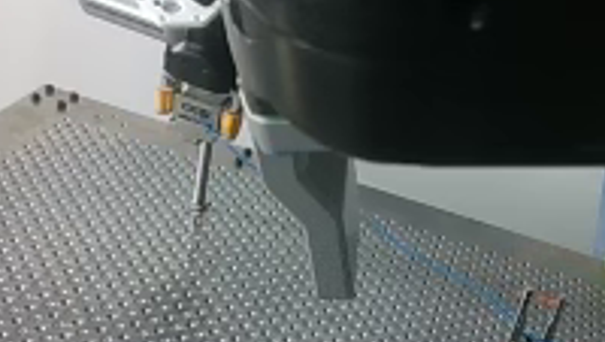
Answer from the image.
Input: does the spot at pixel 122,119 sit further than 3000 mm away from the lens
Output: nope
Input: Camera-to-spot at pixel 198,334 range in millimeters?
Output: 794 mm
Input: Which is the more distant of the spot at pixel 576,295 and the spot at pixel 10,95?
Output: the spot at pixel 10,95
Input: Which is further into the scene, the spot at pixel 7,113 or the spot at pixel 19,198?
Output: the spot at pixel 7,113
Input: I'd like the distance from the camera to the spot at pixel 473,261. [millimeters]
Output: 981 mm
